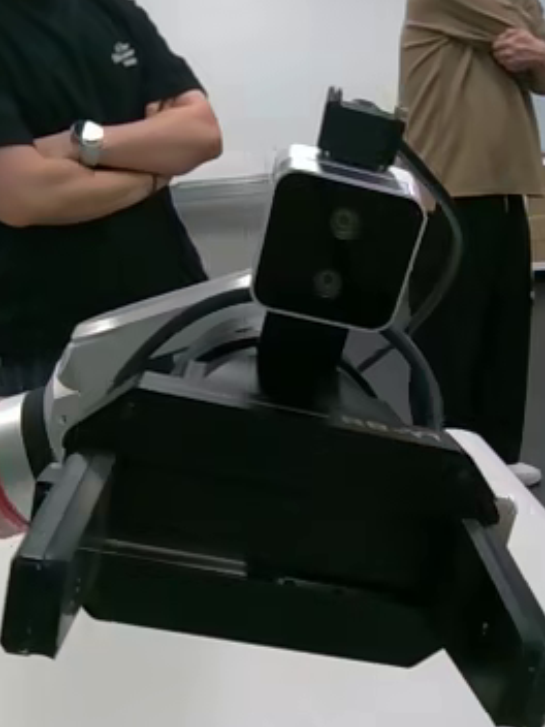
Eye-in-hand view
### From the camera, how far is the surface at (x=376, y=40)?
15.1 feet

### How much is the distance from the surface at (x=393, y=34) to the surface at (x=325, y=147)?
15.7 feet

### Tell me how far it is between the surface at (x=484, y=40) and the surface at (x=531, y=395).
5.4 feet

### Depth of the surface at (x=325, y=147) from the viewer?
0.7 feet

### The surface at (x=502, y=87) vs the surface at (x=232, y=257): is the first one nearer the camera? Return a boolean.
True

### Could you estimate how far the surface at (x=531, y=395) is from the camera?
10.6 feet

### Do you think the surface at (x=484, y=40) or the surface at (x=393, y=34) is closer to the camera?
The surface at (x=484, y=40)

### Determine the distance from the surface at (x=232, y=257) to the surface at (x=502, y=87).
9.2 feet

